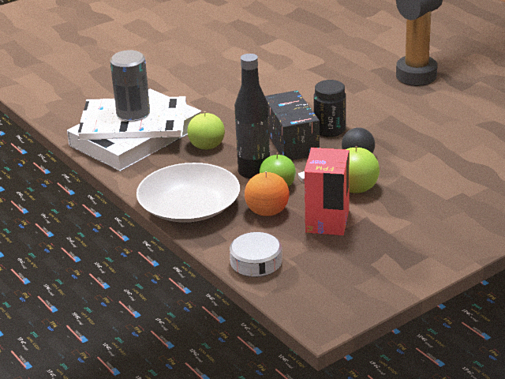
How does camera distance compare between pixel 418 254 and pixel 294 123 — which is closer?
pixel 418 254

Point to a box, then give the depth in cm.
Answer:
(327, 191), 191.8 cm

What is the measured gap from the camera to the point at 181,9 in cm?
278.0

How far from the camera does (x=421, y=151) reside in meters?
2.18

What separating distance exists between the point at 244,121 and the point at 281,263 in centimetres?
30.2

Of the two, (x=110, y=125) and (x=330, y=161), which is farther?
(x=110, y=125)

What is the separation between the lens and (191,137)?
7.194ft

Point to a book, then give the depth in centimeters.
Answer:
[114,127], 220.6 centimeters

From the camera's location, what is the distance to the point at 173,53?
8.460 feet

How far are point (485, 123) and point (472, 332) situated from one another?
98.7cm

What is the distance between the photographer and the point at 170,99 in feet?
7.52

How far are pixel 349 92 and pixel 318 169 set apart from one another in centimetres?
51.5

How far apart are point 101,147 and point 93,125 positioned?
6.2 cm

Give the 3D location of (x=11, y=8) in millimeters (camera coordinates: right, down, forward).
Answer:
(-586, -440, 2825)

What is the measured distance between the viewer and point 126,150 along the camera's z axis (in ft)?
7.08

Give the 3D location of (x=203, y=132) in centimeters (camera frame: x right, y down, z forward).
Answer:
(-9.2, -10.7, 217.7)

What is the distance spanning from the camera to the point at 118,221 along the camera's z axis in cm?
361.0

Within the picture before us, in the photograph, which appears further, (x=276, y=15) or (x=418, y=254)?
(x=276, y=15)

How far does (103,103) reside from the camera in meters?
2.29
